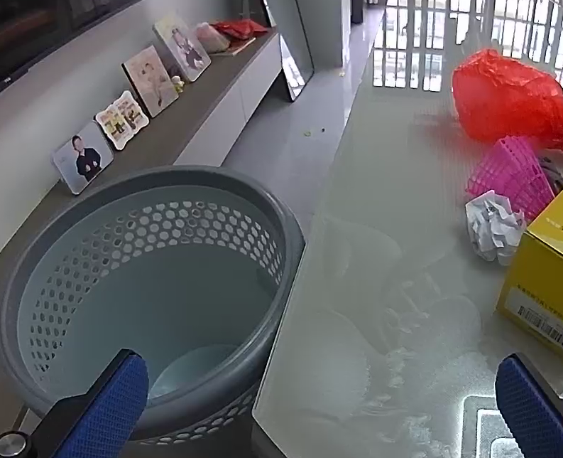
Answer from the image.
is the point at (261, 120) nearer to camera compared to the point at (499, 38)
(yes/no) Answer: no
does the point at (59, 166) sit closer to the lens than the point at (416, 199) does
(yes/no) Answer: no
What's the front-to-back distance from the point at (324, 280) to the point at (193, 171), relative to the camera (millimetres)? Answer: 140
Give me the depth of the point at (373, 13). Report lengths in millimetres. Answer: 3152
